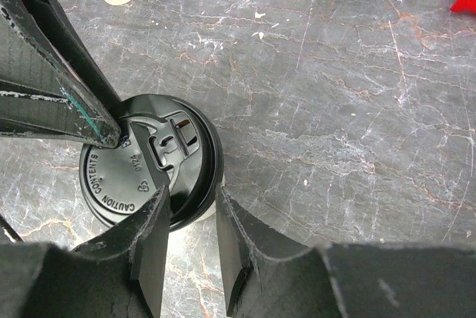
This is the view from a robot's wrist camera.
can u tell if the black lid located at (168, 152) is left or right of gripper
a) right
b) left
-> b
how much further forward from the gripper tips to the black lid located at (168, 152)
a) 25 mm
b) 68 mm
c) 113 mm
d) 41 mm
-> a
